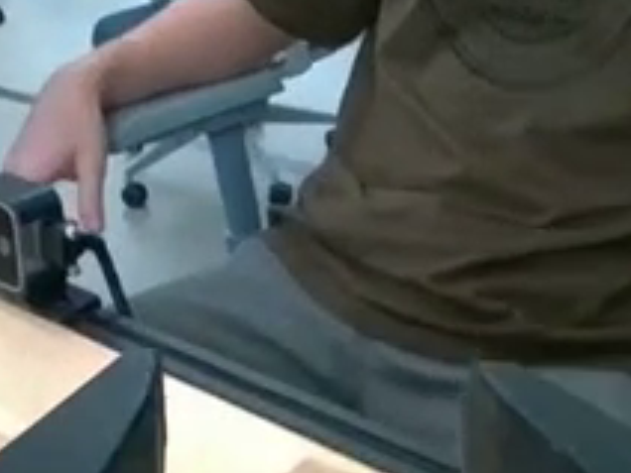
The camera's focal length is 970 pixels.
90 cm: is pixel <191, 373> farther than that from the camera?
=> No
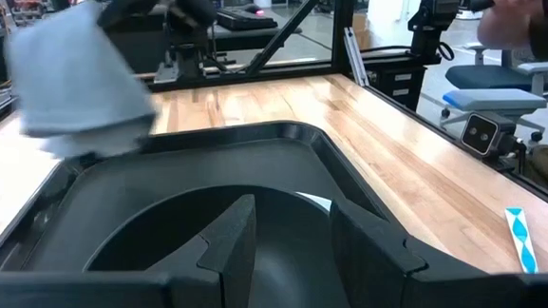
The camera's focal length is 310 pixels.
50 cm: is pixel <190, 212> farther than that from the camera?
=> No
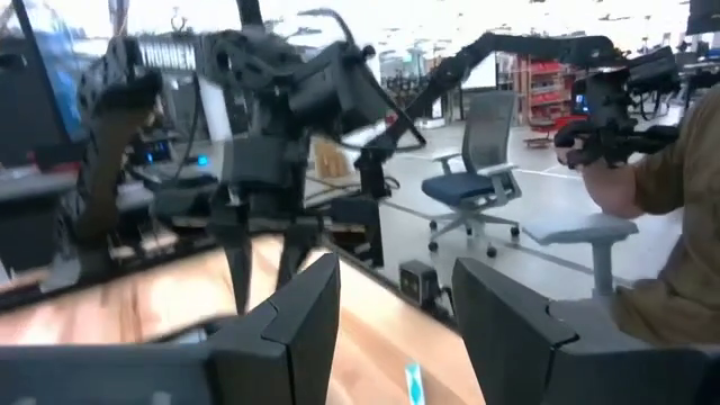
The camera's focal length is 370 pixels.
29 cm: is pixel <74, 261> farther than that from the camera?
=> Yes
